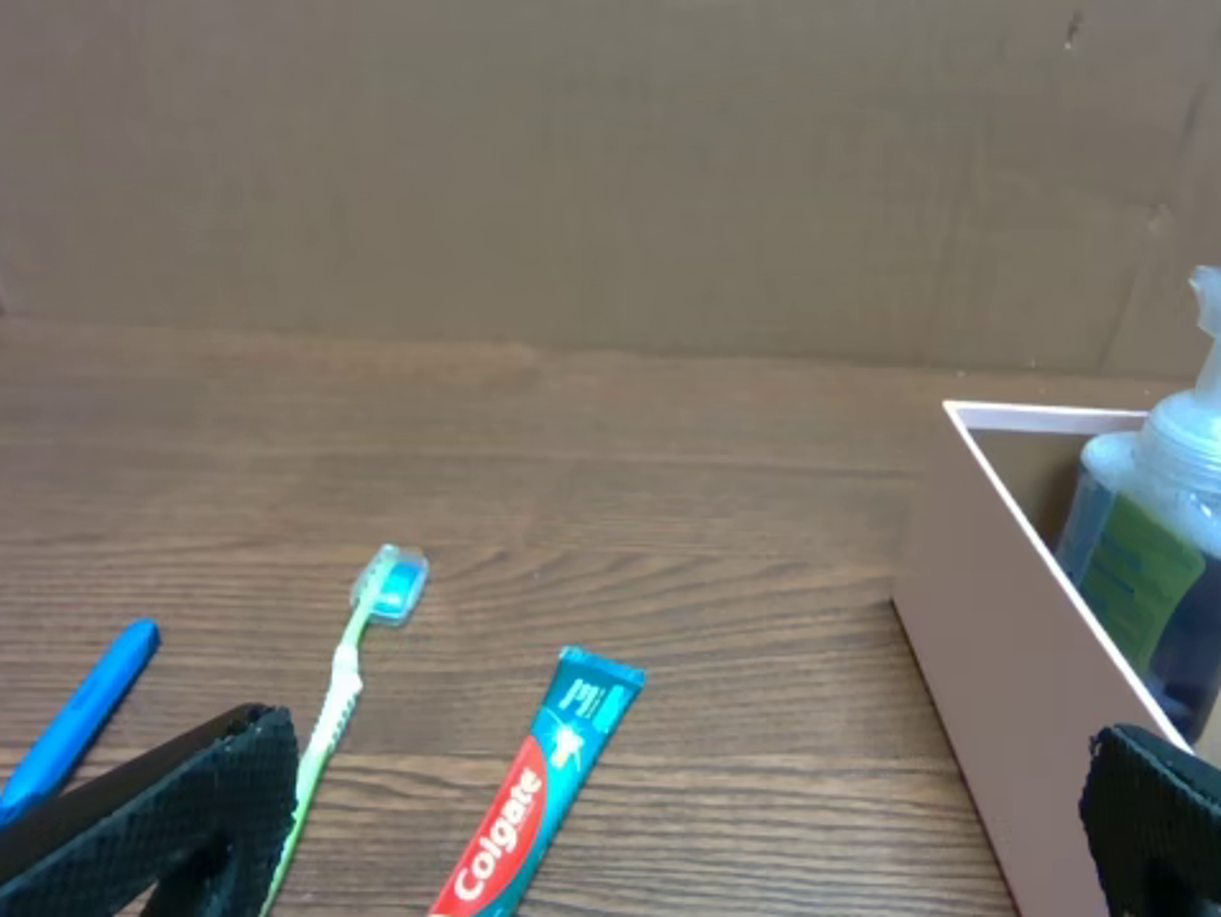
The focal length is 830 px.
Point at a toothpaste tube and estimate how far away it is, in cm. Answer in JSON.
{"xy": [596, 685], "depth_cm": 31.5}
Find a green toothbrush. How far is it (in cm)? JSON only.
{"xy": [392, 578], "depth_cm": 35.8}
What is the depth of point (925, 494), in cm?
33.7
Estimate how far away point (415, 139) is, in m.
0.53
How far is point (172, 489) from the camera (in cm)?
41.8
